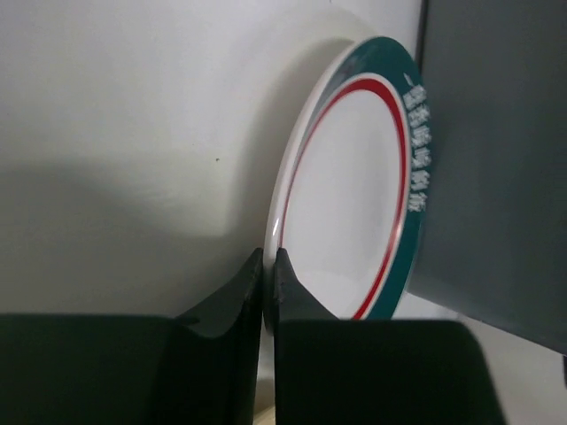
Q1. From this vantage point, how far off is pixel 198,237?
(A) 212 millimetres
(B) 44 millimetres
(C) 126 millimetres
(D) 75 millimetres
A1. (C) 126 millimetres

Q2. How far off is pixel 400,158 from whoever took this picture?
(A) 140 millimetres
(B) 45 millimetres
(C) 247 millimetres
(D) 79 millimetres
A2. (C) 247 millimetres

Q3. Depth order question: does pixel 411,277 come after pixel 128,311 going away from the camera?
(A) Yes
(B) No
A3. (A) Yes

Q4. From pixel 411,277, how far is pixel 188,56?
(A) 570 millimetres
(B) 261 millimetres
(C) 1247 millimetres
A4. (B) 261 millimetres

Q5. Depth to pixel 386,303, please.
(A) 55 millimetres
(B) 120 millimetres
(C) 25 millimetres
(D) 262 millimetres
A5. (D) 262 millimetres

Q6. Camera-to-pixel 188,56 range?
(A) 110 millimetres
(B) 67 millimetres
A6. (A) 110 millimetres

